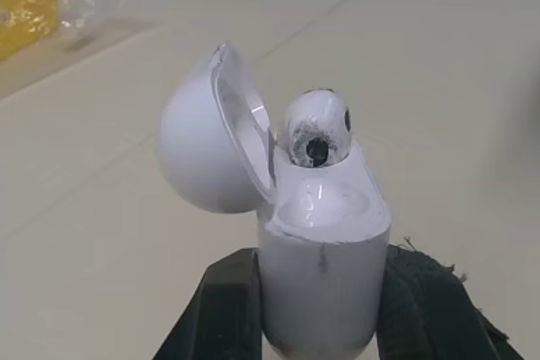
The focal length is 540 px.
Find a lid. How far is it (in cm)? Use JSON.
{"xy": [215, 139], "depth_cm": 7.5}
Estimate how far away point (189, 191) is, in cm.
8.1
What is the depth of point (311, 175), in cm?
8.1
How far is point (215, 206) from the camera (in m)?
0.08
